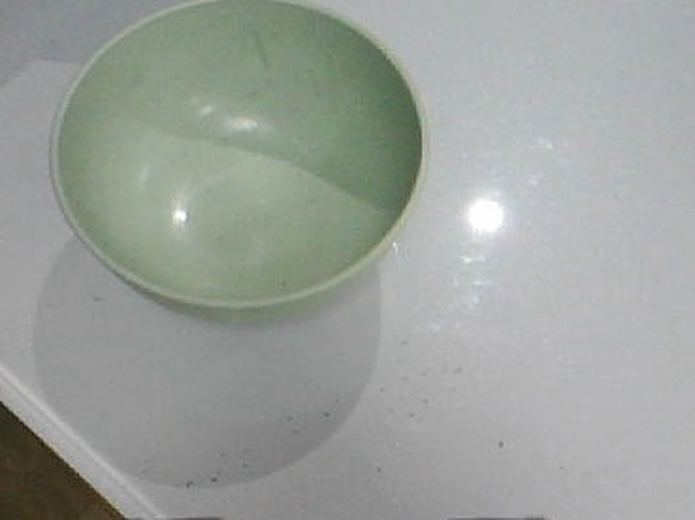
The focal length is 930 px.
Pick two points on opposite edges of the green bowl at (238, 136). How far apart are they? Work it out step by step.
Actual size ≈ 12.9 cm
Opposite edges: (53, 152), (420, 152)
Apparent size = 420 - 53 = 367 px
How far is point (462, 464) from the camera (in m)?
0.347
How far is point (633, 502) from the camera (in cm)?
34.2
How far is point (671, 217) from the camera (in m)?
0.391
